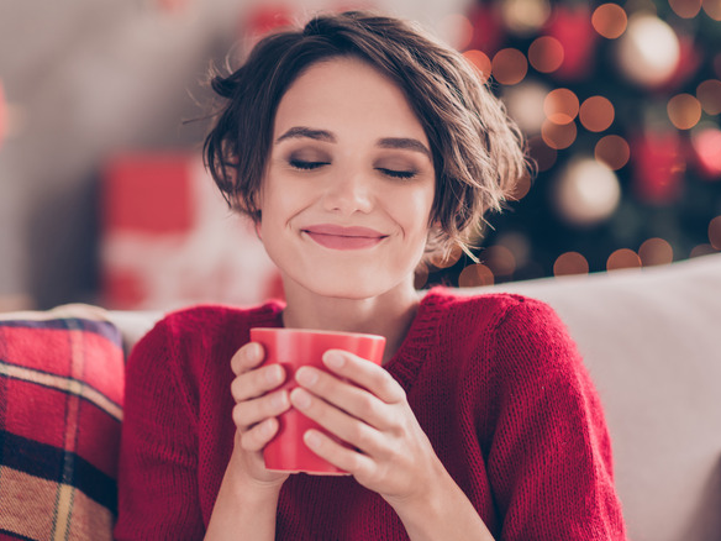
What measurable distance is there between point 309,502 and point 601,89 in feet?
7.71

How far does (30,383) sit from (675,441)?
0.83 metres

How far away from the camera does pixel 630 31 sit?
277 cm

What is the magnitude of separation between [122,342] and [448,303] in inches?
17.2

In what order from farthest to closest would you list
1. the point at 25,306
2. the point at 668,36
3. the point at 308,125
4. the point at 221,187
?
the point at 25,306 > the point at 668,36 > the point at 221,187 > the point at 308,125

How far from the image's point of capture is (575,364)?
2.87 feet

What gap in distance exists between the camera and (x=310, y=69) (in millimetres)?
872

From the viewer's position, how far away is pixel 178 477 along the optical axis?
2.99 feet

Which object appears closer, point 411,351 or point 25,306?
point 411,351

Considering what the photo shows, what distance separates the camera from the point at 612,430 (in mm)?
1136

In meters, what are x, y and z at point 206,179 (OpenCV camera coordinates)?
(-0.56, -0.33, 3.11)

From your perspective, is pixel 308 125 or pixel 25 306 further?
pixel 25 306

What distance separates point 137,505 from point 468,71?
1.95 feet

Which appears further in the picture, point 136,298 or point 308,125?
point 136,298

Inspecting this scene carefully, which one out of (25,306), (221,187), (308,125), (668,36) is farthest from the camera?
(25,306)

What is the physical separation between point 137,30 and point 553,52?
68.2 inches

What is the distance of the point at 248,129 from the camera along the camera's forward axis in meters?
0.93

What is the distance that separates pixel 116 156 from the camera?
11.5 feet

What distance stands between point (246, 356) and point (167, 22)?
10.4ft

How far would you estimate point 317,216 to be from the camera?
825 mm

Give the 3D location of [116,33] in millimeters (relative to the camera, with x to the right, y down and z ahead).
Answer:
(-998, -969, 3487)

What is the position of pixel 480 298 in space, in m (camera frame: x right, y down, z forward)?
(0.13, 0.03, 0.93)

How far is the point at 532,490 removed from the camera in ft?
2.64
